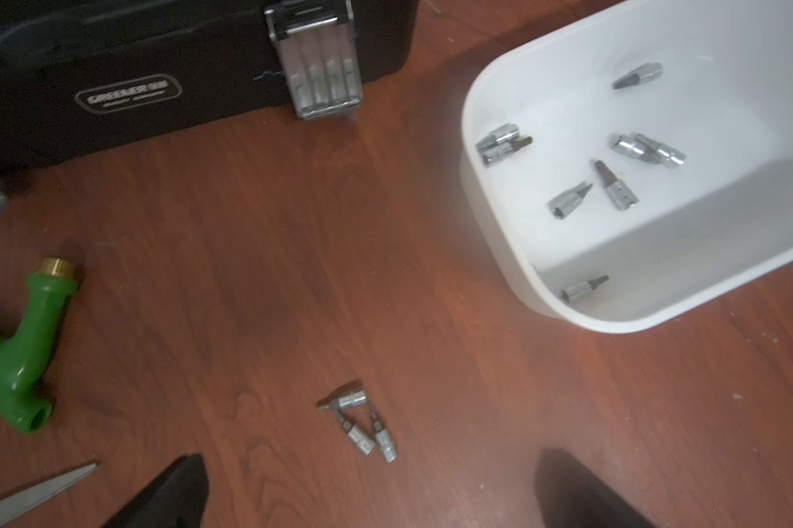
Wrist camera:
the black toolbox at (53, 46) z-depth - 17.8 centimetres
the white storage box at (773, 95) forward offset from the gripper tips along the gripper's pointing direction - 22.9 centimetres
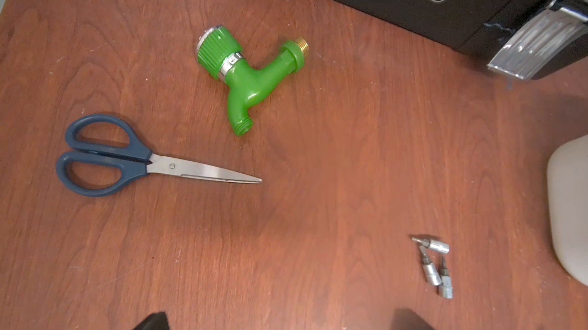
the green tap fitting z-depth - 21.4 centimetres
